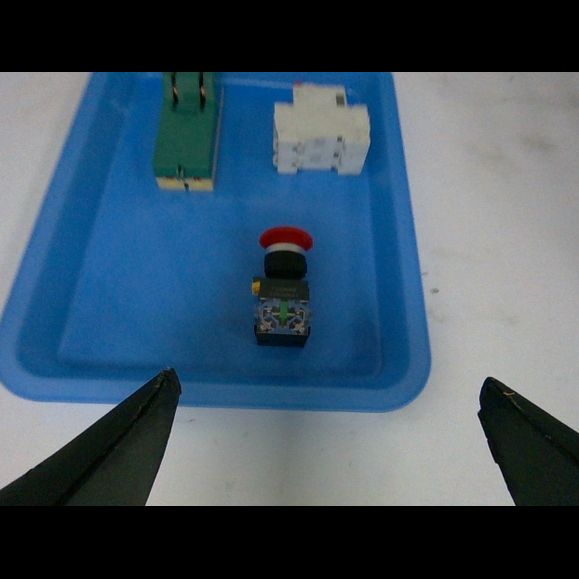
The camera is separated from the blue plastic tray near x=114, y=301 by 263 millimeters.
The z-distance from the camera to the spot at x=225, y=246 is 286 millimeters.
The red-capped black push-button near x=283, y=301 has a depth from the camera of 234 millimeters.
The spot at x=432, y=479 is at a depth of 227 millimeters.
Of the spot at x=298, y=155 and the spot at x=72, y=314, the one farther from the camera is the spot at x=298, y=155.
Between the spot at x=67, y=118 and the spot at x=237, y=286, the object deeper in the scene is the spot at x=67, y=118.
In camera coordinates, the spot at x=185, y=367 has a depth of 246 millimeters.
